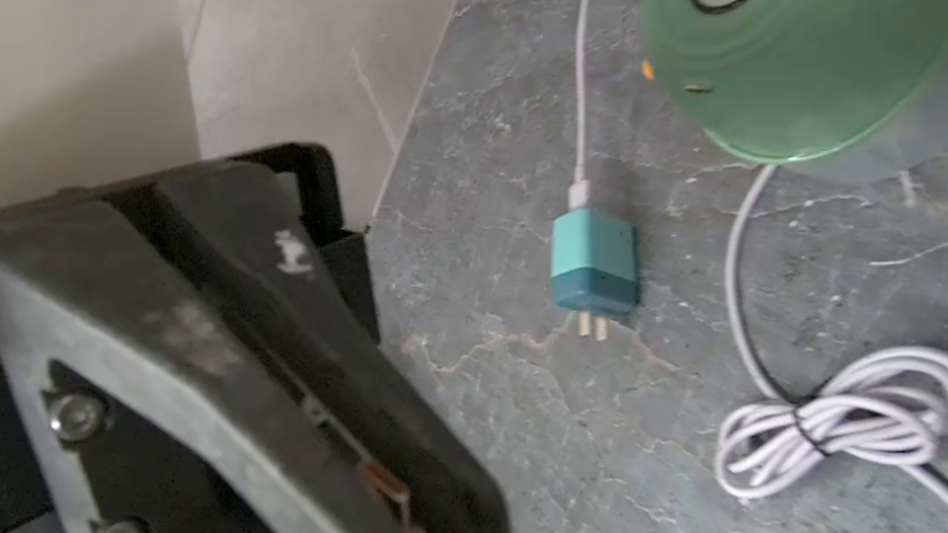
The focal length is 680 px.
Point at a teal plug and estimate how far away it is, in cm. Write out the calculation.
Pixel: (593, 263)
Edges: (552, 261), (635, 261)
Span in pixels = 635 − 552 = 83 px
Actual span ≈ 4.5 cm
Depth = focal length × actual span / span in pixels = 680 × 4.5 / 83 = 36.9 cm
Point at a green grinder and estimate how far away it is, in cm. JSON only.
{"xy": [821, 18], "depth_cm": 18.5}
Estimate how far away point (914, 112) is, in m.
0.220
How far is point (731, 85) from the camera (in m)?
0.204
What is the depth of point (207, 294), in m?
0.100
